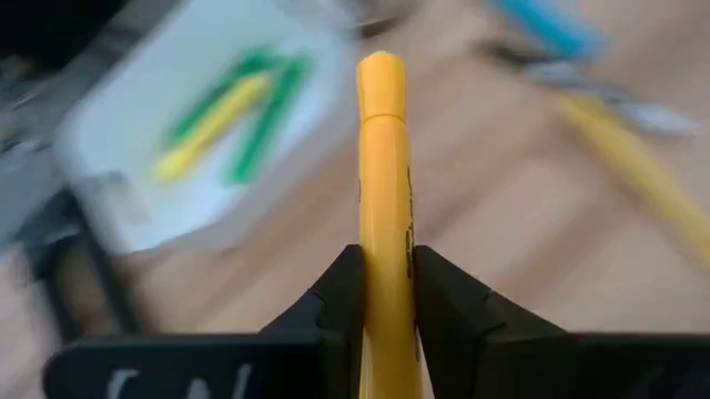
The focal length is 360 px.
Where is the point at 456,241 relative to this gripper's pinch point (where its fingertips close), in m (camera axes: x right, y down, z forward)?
(0.055, 0.007, 0.130)

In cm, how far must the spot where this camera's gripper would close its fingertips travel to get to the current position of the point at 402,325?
2.0

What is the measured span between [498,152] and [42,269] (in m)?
0.38

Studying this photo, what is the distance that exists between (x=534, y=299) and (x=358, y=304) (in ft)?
0.60

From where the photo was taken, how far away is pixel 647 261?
0.21m

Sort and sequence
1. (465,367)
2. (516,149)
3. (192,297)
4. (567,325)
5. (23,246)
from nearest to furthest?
(465,367) < (567,325) < (516,149) < (192,297) < (23,246)

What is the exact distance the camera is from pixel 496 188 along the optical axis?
241 millimetres

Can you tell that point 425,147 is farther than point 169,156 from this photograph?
No

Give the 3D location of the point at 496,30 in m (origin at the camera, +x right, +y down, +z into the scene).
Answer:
(0.105, -0.131, 0.270)

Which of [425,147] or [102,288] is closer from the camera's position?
[425,147]

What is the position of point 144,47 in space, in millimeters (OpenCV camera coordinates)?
(-159, -116, 265)

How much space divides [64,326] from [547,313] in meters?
0.36

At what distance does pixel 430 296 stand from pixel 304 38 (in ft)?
0.92

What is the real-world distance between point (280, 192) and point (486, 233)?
0.15 meters

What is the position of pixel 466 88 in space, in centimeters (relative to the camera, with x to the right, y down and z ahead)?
(8.0, -8.5, 26.5)

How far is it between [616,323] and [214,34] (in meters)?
0.34

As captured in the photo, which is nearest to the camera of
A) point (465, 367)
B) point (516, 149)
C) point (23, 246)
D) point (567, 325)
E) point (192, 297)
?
point (465, 367)

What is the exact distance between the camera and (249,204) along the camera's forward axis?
260 mm

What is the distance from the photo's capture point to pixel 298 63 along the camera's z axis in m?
0.30

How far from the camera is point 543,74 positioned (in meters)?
0.25

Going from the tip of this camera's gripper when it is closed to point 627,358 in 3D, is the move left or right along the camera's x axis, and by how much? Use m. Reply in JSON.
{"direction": "right", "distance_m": 0.017}

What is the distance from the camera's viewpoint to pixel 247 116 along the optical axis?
302 mm

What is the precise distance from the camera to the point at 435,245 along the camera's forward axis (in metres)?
0.24

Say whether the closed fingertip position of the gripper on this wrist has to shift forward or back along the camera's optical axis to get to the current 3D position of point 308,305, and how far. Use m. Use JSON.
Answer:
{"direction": "back", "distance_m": 0.041}

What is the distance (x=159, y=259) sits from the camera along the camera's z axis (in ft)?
0.99

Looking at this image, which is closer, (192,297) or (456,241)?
(456,241)

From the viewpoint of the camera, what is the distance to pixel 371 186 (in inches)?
4.14
